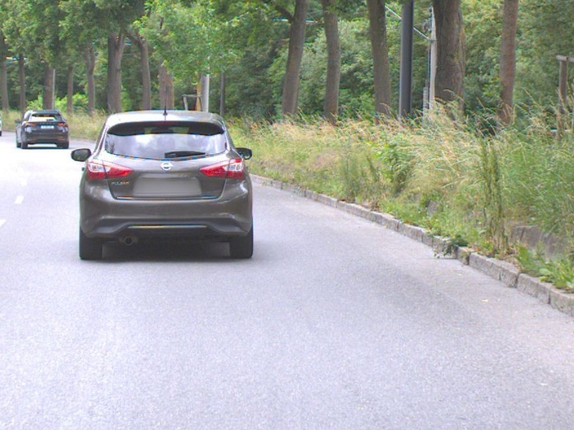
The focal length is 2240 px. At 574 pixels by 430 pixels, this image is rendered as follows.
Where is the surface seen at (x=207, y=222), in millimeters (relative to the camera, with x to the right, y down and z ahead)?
(-761, 77, 21501)

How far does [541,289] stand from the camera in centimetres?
1884

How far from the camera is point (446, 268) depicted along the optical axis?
21.4 meters

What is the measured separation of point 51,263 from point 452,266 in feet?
12.8

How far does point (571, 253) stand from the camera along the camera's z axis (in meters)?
19.9

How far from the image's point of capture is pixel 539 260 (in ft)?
62.9

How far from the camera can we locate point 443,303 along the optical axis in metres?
17.8

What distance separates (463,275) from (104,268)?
341 centimetres

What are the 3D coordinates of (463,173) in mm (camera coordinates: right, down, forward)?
(2235, -526, 28216)

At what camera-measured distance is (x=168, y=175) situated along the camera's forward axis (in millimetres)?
21584

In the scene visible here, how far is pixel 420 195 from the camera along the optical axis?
3002cm

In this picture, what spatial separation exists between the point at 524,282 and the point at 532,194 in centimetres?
324

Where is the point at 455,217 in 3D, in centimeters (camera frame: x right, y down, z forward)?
(192, 3, 2559)

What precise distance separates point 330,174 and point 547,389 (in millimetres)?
28826

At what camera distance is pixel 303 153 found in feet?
159

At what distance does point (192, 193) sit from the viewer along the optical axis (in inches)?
850
